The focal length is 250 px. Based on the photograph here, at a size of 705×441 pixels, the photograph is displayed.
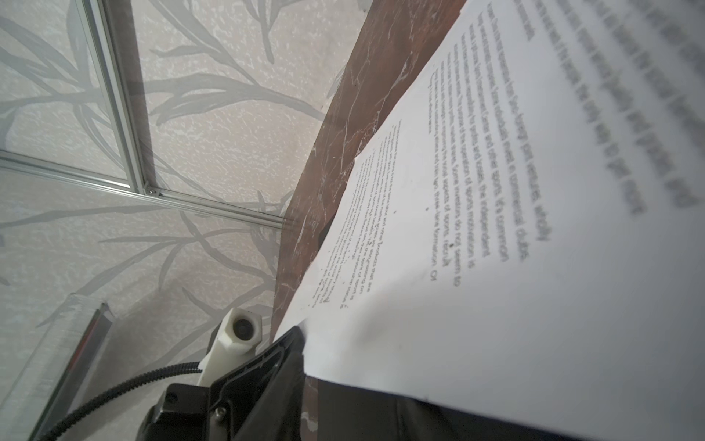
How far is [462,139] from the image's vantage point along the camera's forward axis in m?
0.131

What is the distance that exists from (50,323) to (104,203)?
286 mm

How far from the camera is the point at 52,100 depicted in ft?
1.667

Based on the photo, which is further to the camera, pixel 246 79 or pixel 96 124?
pixel 96 124

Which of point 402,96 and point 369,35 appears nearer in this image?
point 402,96

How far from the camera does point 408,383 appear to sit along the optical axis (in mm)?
74

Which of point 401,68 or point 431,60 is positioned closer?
point 431,60

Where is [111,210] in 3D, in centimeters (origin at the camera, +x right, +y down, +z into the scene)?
(-61.4, -2.9, 65.8)

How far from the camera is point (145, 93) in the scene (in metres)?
0.506

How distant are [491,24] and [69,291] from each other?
83.6cm

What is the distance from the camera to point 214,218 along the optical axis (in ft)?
2.506

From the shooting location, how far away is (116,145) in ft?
1.953

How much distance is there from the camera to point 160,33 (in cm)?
43.0

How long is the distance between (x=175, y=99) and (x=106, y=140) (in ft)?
0.740

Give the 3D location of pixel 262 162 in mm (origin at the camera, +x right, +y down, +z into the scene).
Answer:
(-211, -147, 651)

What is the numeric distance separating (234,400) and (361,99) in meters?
0.330

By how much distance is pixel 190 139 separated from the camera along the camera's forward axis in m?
0.591
